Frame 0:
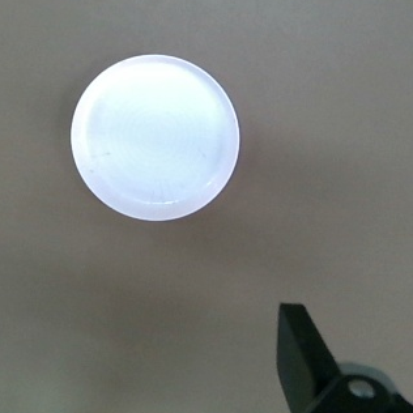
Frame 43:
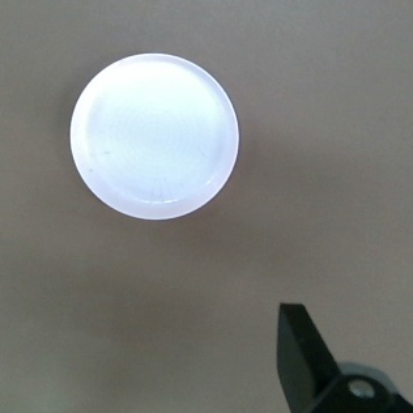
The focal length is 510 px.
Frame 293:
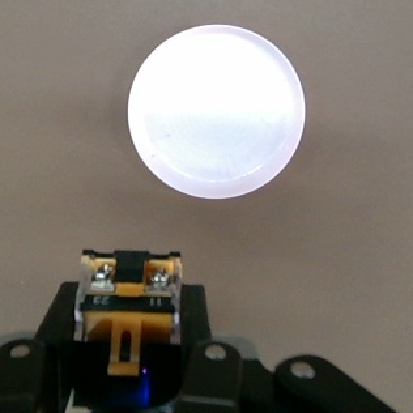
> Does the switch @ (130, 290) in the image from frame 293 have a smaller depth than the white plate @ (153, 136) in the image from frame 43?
yes
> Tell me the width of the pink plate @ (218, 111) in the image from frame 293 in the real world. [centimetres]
roughly 18.5 centimeters
